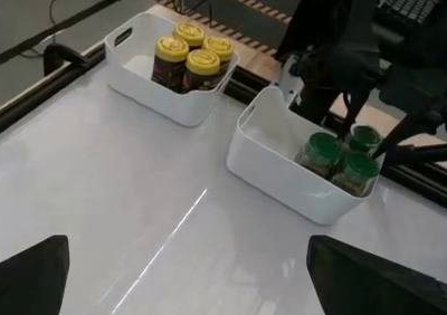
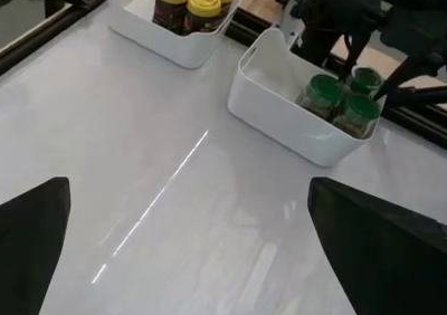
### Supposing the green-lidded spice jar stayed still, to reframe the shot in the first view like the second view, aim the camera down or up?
down

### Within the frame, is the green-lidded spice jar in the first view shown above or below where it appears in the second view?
below

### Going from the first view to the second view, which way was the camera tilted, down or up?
down

